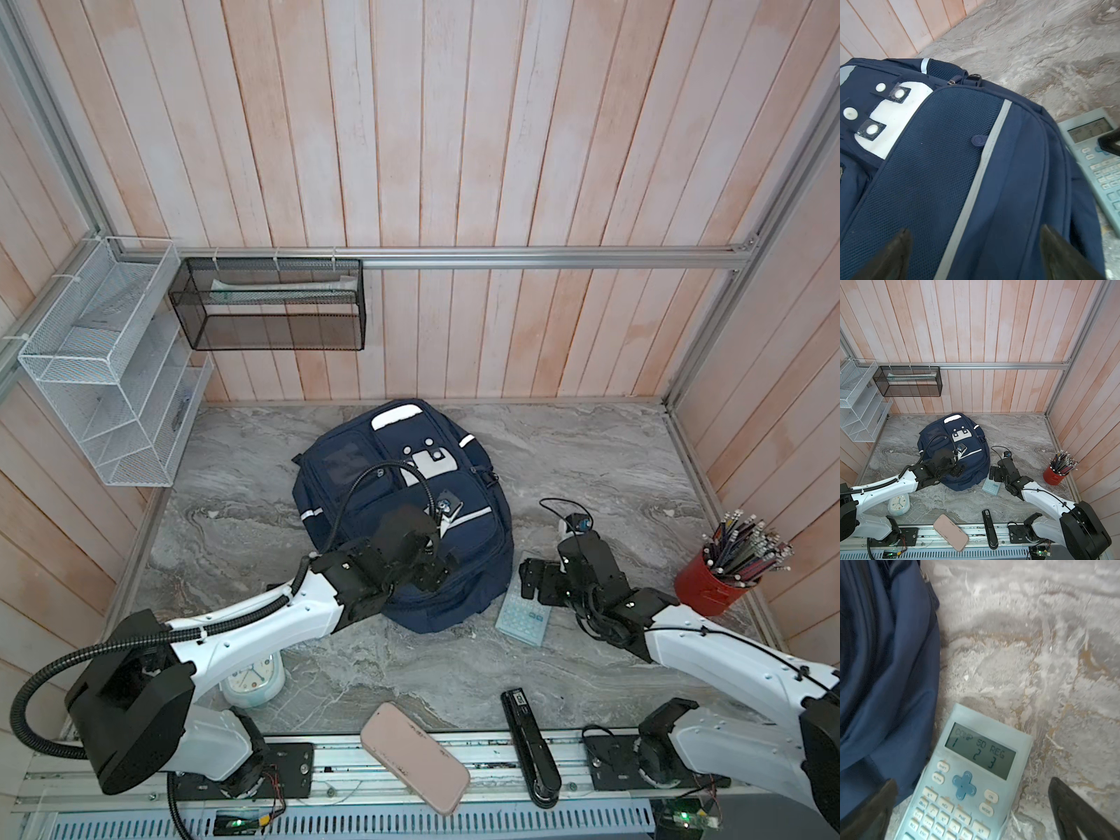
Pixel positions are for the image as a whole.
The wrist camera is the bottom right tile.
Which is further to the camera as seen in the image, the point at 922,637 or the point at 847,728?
the point at 922,637

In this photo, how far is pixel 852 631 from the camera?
0.341ft

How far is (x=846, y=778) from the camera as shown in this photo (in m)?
0.120

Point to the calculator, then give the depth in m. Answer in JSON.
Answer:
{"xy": [969, 778], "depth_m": 0.135}

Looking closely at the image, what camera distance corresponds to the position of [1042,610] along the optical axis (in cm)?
17.6

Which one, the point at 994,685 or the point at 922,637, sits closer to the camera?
the point at 922,637

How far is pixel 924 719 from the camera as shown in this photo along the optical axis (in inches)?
5.66

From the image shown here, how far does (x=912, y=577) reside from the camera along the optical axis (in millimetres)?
147

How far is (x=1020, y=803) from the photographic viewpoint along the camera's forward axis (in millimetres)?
138

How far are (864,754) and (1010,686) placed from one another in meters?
0.139

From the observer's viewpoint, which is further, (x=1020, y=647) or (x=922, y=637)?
(x=1020, y=647)

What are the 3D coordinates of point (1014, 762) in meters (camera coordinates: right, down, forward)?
(0.028, 0.049, 0.134)

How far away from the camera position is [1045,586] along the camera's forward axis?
7.21 inches

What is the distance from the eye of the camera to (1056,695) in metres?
0.153

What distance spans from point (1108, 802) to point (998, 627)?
180mm

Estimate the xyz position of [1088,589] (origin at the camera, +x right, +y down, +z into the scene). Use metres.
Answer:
(0.117, -0.112, 0.173)

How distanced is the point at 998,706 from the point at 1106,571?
181 mm

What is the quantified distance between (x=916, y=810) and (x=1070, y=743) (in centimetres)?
14.5
